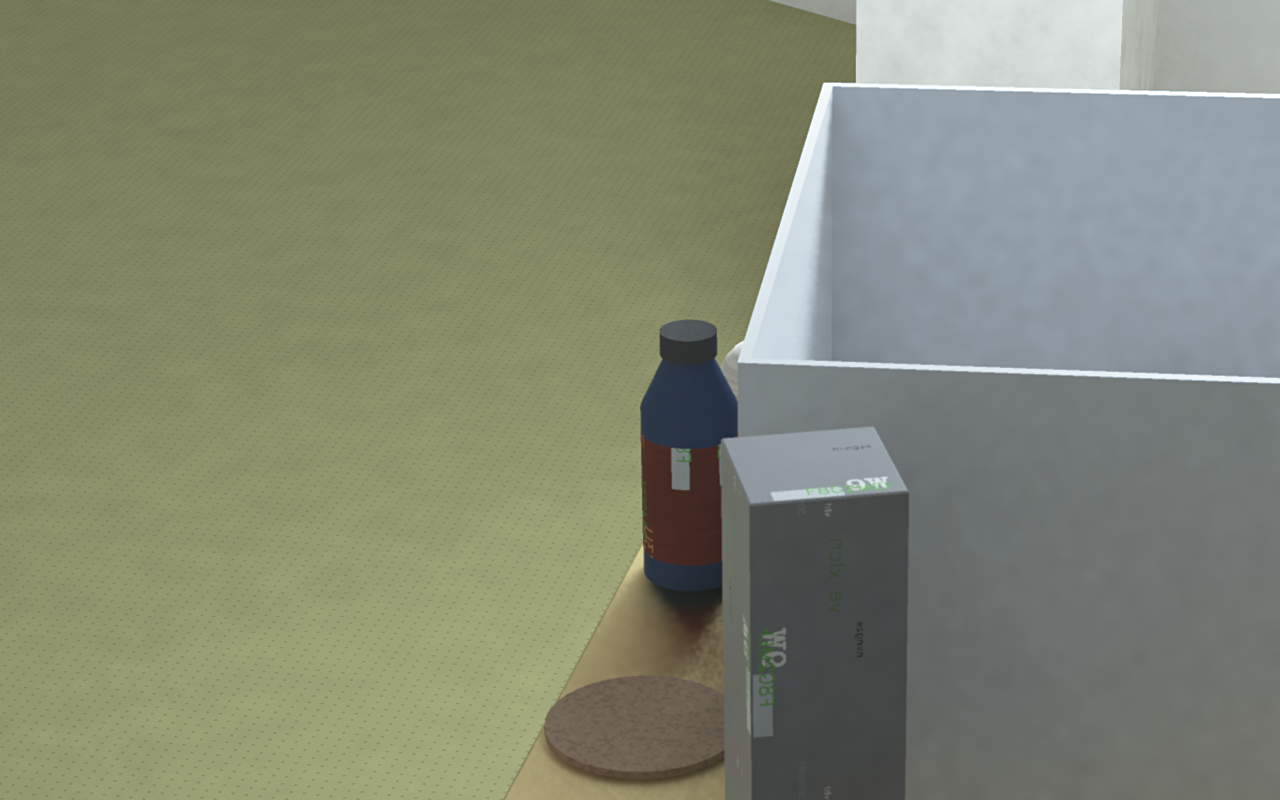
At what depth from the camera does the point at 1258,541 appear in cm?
146.9

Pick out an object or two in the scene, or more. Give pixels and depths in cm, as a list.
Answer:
- coaster (638, 727): 161.3 cm

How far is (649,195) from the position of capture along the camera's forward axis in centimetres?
462.3

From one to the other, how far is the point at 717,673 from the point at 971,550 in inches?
8.72

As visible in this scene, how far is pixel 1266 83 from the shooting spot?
475.4cm

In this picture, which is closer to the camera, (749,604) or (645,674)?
(749,604)

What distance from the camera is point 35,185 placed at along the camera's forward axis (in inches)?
185.55

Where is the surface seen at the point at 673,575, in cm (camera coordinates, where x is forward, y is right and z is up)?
(175.4, 1.8, -9.2)

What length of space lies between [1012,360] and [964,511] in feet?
1.329

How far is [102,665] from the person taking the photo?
3.373 metres

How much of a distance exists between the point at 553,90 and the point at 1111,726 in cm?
361.7

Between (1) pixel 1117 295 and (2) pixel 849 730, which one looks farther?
(1) pixel 1117 295

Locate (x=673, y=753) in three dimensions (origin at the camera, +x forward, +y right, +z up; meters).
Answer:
(1.589, 0.016, -0.169)

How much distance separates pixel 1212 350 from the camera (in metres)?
1.857

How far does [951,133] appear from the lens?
1.829m

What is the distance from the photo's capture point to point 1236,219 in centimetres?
182.5

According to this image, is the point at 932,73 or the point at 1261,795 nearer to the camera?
the point at 1261,795

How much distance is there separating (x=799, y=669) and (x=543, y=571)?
7.152ft
